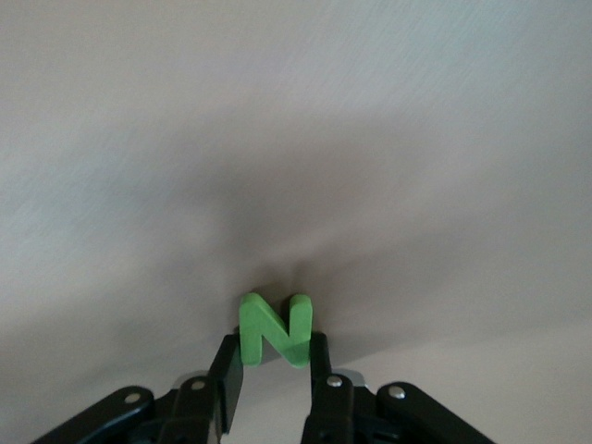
Roughly how far is point (x=159, y=118) from point (x=291, y=90) in the actual scene (cm)?
Answer: 5.0
From the camera, how far is point (x=145, y=104) (cm)?
Answer: 13.0
Along the viewing direction, how far away is point (x=338, y=58) (cm)?
Answer: 12.2
the depth at point (x=207, y=386) (cm)?
Answer: 11.5
Would point (x=95, y=141) be more than 10 cm from the camera in this shot? (yes/no)
Answer: Yes
Give an estimate of the distance between point (x=338, y=58) and point (x=207, y=386). (in cm)
Answer: 11.8
